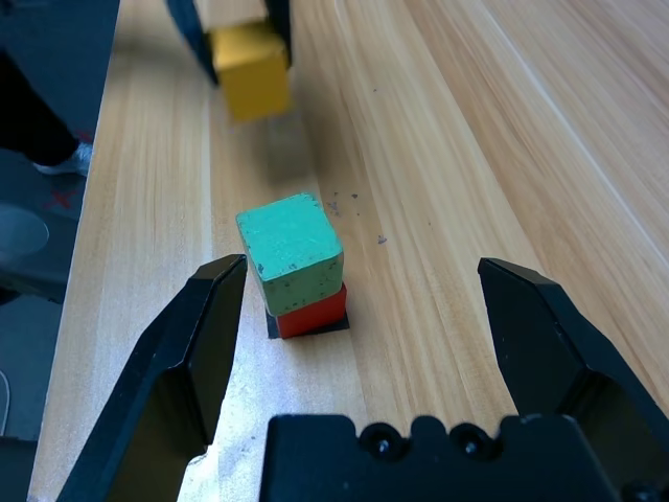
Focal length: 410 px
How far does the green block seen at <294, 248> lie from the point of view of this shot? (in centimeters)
19.3 centimeters.
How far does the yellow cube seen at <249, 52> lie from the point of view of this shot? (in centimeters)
23.4 centimeters.
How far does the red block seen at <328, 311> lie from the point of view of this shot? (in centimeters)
23.6 centimeters.
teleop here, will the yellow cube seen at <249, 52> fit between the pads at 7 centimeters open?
Yes.
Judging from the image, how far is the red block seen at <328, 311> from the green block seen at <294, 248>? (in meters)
0.058 meters.
